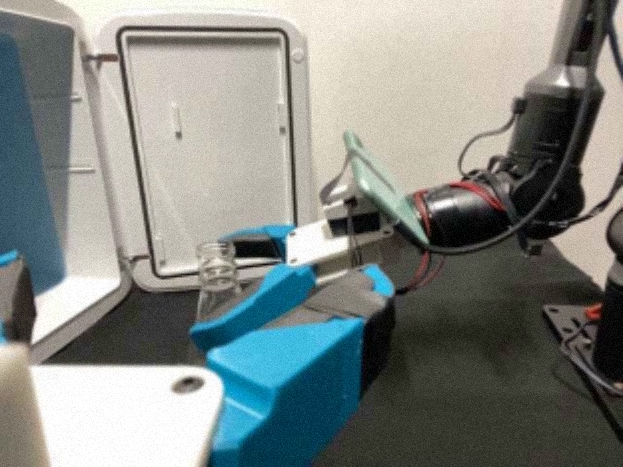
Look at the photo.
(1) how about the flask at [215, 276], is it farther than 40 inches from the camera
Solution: no
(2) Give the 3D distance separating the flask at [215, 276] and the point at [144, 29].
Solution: 12.9 inches
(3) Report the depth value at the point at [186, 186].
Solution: 23.2 inches
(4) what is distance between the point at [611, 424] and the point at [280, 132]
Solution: 18.7 inches
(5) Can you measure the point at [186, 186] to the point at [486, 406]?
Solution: 17.2 inches
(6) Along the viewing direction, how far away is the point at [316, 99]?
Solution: 29.6 inches
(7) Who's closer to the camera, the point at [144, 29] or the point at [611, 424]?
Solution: the point at [611, 424]
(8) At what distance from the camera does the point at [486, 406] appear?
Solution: 14.8 inches
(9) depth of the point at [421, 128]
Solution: 29.6 inches
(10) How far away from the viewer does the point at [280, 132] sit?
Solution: 23.7 inches
